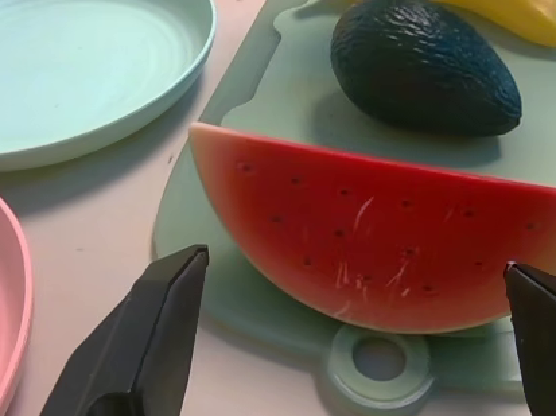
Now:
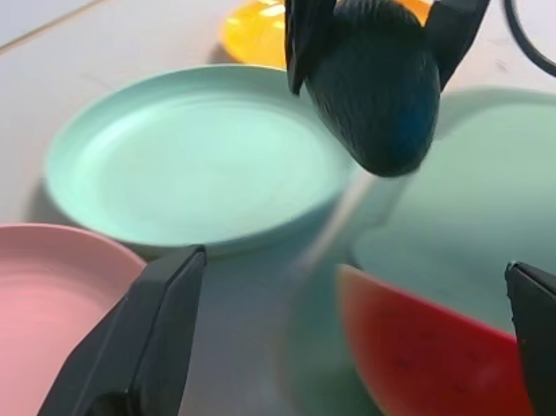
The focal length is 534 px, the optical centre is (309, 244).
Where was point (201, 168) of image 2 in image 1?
[36, 71]
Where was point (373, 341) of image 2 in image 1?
[239, 194]
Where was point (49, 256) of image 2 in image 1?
out of view
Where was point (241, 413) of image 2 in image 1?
hidden
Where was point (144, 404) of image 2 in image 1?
on the gripper
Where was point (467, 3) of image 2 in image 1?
out of view
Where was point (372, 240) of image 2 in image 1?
[242, 116]
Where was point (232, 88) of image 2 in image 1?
out of view
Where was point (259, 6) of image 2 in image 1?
out of view
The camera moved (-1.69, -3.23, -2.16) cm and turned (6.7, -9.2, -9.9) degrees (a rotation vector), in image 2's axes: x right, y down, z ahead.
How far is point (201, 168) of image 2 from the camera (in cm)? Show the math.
Match in image 1: (36, 71)
Lens distortion: small
Corrected for the turn = (36, 71) rotated by (-6.7, 9.2, 9.9) degrees = (168, 113)
Disparity in y = 113 - 168 = -55 px
Pixels from centre = 113 - 244 = -131 px
Depth = (focal length × move down - pixels from centre × move ahead) / disparity = (534 × (-3.23) - (-131) × (-2.16)) / (-55) = (-1724.82 - 282.96) / (-55) = -2007.78 / (-55) = 36.5 cm
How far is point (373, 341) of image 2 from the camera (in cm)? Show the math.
Match in image 1: (239, 194)
Lens distortion: small
Corrected for the turn = (239, 194) rotated by (-6.7, 9.2, 9.9) degrees = (329, 253)
Disparity in y = 253 - 341 = -88 px
Pixels from centre = 253 - 244 = 9 px
Depth = (focal length × move down - pixels from centre × move ahead) / disparity = (534 × (-3.23) - 9 × (-2.16)) / (-88) = (-1724.82 - (-19.44)) / (-88) = -1705.38 / (-88) = 19.4 cm
